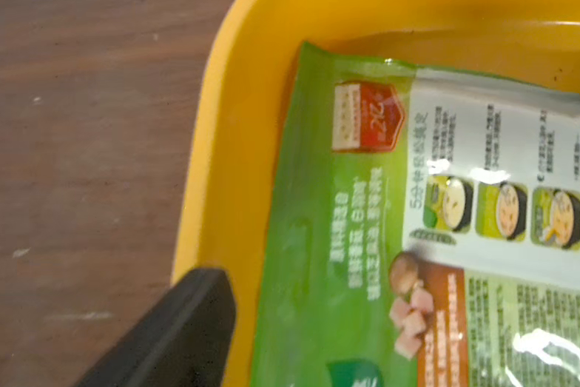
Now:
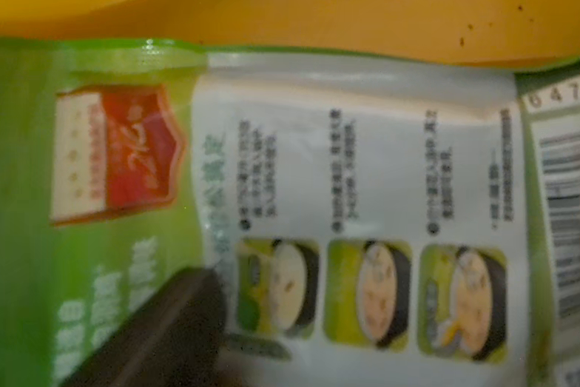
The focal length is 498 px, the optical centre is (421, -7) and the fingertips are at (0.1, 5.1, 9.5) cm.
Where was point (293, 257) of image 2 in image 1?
[458, 187]
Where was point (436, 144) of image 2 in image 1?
[546, 129]
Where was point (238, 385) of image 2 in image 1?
[421, 258]
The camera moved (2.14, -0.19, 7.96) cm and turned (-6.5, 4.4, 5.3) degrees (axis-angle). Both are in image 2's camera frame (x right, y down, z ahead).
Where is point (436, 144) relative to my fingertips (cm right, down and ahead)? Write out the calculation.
In image 1: (546, 129)
Lens distortion: small, but non-square pixels can throw off triangulation
Depth by eye ≈ 9.6 cm
Right of the camera ≈ 0.3 cm
Down from the camera ≈ 2.7 cm
From the fingertips = (right, down, depth) − fingertips = (0.3, 2.7, 9.6) − (0.1, 5.1, 9.5) = (0.2, -2.4, 0.1) cm
Would the fingertips close on that exact spot? no
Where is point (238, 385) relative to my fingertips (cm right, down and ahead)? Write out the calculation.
In image 1: (421, 258)
Lens distortion: small
Corrected for the turn = (421, 258) rotated by (6.5, -4.4, -5.3) degrees = (404, 190)
Parallax in y = 190 − 385 = -195 px
Pixels from centre = 190 − (-7) = 197 px
Depth = (focal length × move down − pixels from centre × move ahead) / parallax = (498 × (-0.19) − 197 × 7.96) / (-195) = (-94.62 − 1568.12) / (-195) = -1662.74 / (-195) = 8.5 cm
Right of the camera ≈ -3.2 cm
Down from the camera ≈ 6.3 cm
From the fingertips = (right, down, depth) − fingertips = (-3.2, 6.3, 8.5) − (0.1, 5.1, 9.5) = (-3.3, 1.2, -1.0) cm
Would the fingertips close on that exact spot? maybe
